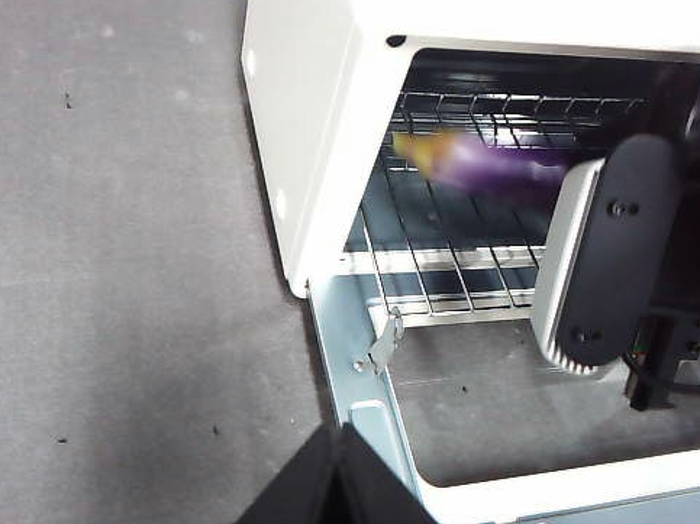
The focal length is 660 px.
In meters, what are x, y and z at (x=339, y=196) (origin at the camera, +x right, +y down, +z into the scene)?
(-0.005, -0.031, 0.309)

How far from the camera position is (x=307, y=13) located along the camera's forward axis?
0.305 meters

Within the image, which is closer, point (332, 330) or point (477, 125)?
point (332, 330)

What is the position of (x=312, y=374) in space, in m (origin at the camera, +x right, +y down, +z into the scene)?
(-0.022, 0.064, 0.373)

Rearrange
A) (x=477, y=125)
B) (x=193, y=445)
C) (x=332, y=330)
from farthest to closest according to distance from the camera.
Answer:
(x=477, y=125) > (x=332, y=330) > (x=193, y=445)

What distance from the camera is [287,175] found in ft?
1.172

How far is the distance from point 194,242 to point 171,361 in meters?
0.085

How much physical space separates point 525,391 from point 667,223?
8.01 inches

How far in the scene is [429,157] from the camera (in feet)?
1.044

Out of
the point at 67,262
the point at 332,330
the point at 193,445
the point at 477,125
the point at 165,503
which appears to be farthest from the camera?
the point at 477,125

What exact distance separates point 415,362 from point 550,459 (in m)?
0.093

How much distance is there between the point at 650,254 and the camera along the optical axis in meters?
0.222

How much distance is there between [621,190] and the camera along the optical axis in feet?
0.706

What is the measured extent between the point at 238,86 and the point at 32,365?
0.268 metres

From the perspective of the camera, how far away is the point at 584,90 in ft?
1.523

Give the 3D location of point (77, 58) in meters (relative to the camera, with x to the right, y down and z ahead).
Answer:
(-0.200, -0.150, 0.488)

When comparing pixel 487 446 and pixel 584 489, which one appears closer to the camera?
pixel 584 489

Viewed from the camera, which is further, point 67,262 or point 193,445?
point 67,262

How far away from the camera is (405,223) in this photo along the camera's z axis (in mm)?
375

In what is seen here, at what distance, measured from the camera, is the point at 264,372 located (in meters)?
0.367

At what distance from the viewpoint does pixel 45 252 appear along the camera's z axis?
38.1 cm

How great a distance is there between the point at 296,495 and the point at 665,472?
0.322 m

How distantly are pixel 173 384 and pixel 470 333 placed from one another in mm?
185
